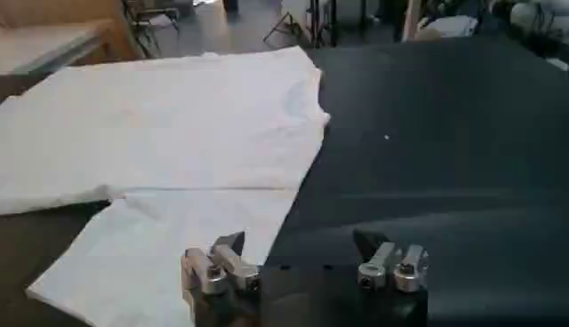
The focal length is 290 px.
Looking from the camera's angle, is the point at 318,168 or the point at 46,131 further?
the point at 46,131

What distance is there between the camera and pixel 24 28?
47.44 inches

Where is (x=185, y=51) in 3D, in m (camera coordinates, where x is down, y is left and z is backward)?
(-1.389, 1.215, -3.471)

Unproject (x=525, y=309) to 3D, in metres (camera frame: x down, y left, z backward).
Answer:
(0.099, -0.167, -0.200)

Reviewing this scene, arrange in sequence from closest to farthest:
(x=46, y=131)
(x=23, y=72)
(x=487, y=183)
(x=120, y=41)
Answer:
(x=487, y=183) → (x=46, y=131) → (x=23, y=72) → (x=120, y=41)

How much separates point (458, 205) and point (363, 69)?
0.34 meters

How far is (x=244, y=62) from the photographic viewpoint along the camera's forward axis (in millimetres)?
622

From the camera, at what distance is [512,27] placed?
1.51 m

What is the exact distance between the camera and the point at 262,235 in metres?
0.27

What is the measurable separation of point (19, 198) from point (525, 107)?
0.66 metres

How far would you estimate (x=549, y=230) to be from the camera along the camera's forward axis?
245 millimetres

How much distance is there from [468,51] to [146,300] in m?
0.66

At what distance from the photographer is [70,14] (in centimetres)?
132.9

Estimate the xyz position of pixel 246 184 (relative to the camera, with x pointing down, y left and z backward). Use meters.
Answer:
(0.019, 0.044, -0.326)

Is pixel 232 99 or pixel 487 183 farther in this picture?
pixel 232 99

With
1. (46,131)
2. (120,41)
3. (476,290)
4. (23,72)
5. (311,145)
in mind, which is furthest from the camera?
(120,41)

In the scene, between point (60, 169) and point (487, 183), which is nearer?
point (487, 183)

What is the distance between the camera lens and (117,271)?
0.832 ft

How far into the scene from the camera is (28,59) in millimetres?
824

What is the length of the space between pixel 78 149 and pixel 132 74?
283 millimetres

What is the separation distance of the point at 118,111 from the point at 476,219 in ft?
1.78

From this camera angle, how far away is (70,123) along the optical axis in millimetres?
486

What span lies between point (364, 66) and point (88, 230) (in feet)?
1.67
